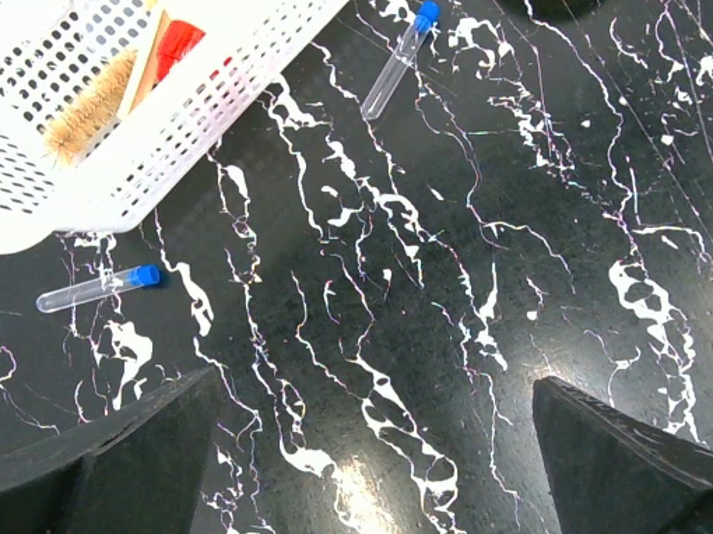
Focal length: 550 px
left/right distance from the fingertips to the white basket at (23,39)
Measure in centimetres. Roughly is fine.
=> About 27 cm to the left.
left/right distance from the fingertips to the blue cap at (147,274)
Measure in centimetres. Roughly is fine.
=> About 15 cm to the left.
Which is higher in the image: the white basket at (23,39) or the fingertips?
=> In the image, the white basket at (23,39) appears higher than the fingertips.
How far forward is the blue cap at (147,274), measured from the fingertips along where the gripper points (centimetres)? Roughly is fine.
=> Around 16 cm forward.
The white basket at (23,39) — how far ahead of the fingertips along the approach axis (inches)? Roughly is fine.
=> The white basket at (23,39) is 13 in ahead.
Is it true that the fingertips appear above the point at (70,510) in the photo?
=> Yes.
